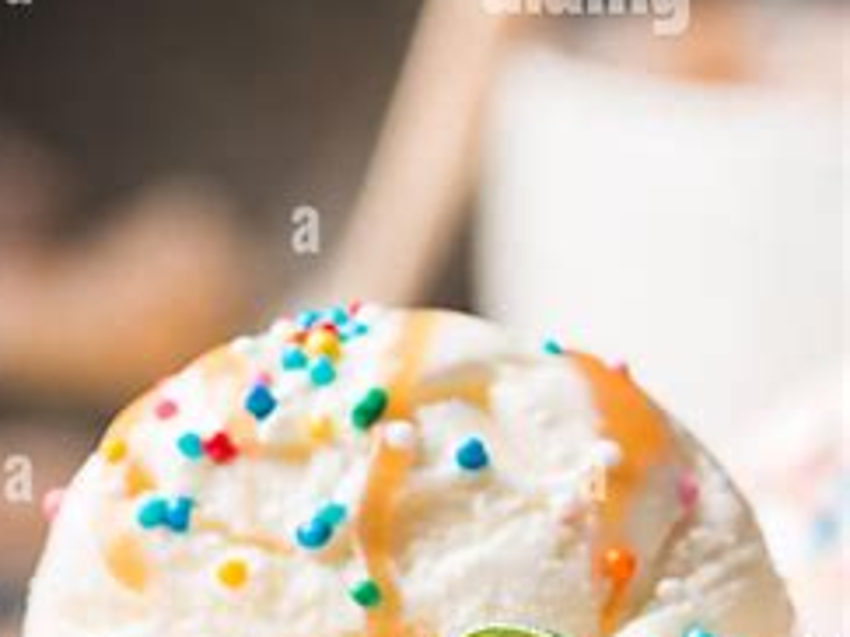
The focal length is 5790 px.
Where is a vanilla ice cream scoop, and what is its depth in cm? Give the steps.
Location: (372, 554)
Edges: (29, 610), (743, 498)
Size in pixels = √((743 - 29)² + (610 - 498)²) = 723 px
Actual size ≈ 5.6 cm
Depth = focal length · actual size / size in pixels = 5790 · 5.6 / 723 = 44.8 cm
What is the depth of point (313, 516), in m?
0.450
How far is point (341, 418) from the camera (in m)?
0.453
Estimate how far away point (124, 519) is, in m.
0.455
